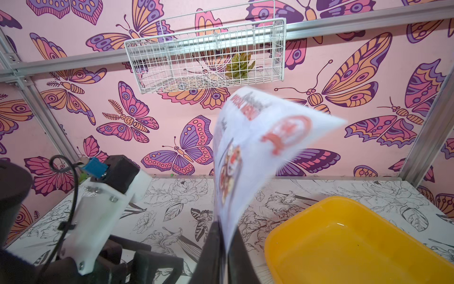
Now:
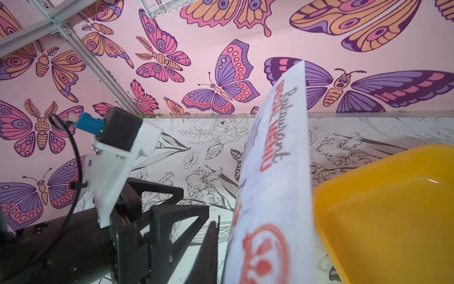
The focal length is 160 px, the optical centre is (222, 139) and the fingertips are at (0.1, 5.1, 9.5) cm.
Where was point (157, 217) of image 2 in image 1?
[145, 258]
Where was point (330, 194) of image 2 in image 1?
[279, 241]
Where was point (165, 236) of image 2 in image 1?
[150, 281]
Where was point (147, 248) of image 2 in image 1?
out of view
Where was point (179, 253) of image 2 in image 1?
out of view
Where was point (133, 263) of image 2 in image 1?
out of view
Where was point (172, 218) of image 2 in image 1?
[157, 262]
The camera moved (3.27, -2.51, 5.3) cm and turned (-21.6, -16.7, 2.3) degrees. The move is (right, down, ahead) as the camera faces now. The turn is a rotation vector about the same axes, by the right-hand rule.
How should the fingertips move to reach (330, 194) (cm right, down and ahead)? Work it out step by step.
Same point in image 1: (279, 241)
Lens distortion: small, but non-square pixels can throw off triangulation
Depth by eye ~ 27.3 cm
Right of the camera ~ 18.5 cm
Down from the camera ~ 8.9 cm
From the fingertips = (right, down, depth) - fingertips = (18.5, 8.9, 27.3) - (0.1, 5.1, 9.5) = (18.4, 3.8, 17.8) cm
If I closed now, would that point be between the fingertips? no
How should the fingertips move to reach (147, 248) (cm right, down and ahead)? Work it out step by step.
Same point in image 1: out of view, so can't triangulate
Depth by eye ~ 13.3 cm
Right of the camera ~ -6.3 cm
Down from the camera ~ 8.5 cm
From the fingertips = (right, down, depth) - fingertips = (-6.3, 8.5, 13.3) - (0.1, 5.1, 9.5) = (-6.4, 3.4, 3.8) cm
If I closed now, would that point be between the fingertips? no
